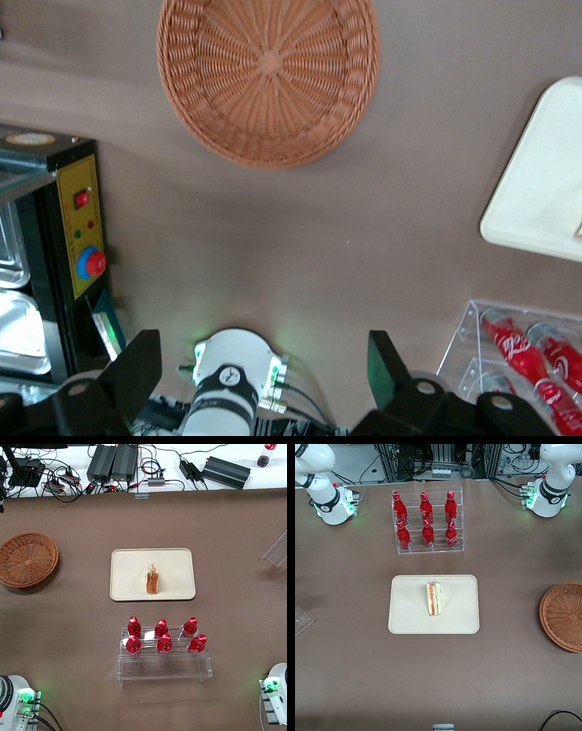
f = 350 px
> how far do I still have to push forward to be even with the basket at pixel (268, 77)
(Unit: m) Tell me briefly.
0.389 m.
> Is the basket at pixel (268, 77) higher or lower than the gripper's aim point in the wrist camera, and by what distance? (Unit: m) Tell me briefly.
Offset is 0.204 m up.
